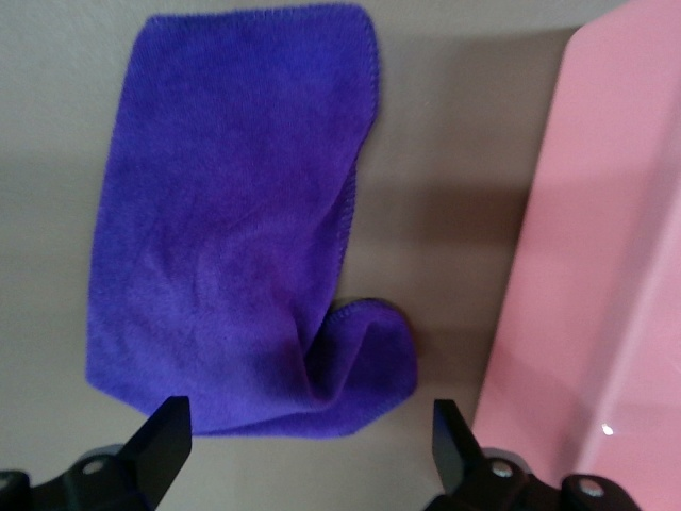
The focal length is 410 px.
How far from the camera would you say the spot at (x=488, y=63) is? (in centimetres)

18.9 cm

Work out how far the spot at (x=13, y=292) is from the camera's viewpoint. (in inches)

8.8 in

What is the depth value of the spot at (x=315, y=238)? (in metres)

0.207 m

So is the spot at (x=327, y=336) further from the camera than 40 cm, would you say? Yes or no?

No

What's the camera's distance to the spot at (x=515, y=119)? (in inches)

7.8 in

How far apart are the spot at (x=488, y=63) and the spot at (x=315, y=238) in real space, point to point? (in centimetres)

11.6 cm

